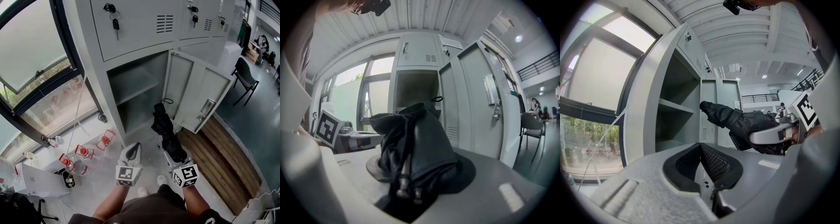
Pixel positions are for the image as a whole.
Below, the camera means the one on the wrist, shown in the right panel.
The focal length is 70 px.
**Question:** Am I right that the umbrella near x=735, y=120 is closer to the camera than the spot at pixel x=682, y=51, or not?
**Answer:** Yes.

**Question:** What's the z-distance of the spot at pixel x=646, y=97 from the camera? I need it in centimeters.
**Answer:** 12.9 centimeters.

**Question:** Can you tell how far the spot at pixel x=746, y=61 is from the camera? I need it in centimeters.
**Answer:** 125.2 centimeters.

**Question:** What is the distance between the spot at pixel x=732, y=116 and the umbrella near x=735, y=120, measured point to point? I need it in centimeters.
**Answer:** 1.3 centimeters.

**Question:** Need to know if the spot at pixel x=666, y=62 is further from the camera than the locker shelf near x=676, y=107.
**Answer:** No.

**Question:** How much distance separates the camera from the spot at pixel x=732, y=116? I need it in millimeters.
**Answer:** 163 millimeters.

